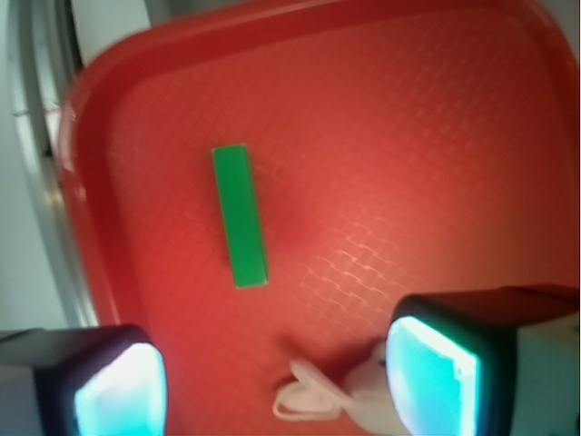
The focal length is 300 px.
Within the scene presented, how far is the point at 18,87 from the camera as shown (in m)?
0.149

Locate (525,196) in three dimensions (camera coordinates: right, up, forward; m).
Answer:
(0.140, 0.014, 0.158)

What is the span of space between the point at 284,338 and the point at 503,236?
133 millimetres

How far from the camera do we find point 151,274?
15.6cm

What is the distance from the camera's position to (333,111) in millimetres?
154

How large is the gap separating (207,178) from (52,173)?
0.082 m

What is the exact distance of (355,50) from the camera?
15.3 cm

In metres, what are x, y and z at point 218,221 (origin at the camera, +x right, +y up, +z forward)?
(-0.030, 0.001, 0.155)

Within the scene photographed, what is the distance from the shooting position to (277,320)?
158 mm

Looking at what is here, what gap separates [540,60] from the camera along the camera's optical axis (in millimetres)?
154

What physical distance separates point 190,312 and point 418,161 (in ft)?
0.476

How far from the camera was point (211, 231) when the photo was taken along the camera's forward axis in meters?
0.155

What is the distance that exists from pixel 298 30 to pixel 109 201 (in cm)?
13.1

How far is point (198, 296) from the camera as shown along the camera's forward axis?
15.7cm

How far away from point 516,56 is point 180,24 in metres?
0.184

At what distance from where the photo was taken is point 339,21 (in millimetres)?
149

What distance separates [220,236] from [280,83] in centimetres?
8.5

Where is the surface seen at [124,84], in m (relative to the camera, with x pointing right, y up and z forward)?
(-0.078, 0.071, 0.149)
